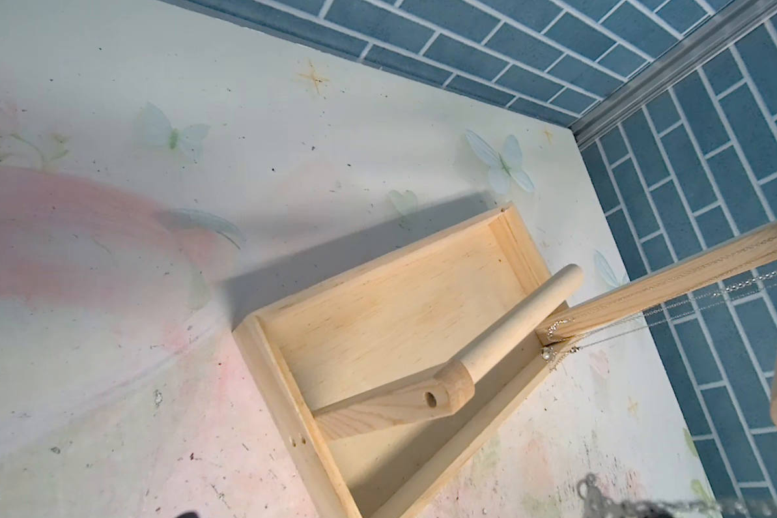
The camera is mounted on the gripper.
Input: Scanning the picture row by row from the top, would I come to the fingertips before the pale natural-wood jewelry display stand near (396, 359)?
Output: no
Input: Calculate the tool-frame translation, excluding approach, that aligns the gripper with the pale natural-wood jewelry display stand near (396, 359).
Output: 2 cm left, then 13 cm down
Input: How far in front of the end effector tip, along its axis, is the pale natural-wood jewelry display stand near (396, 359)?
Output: 21 cm
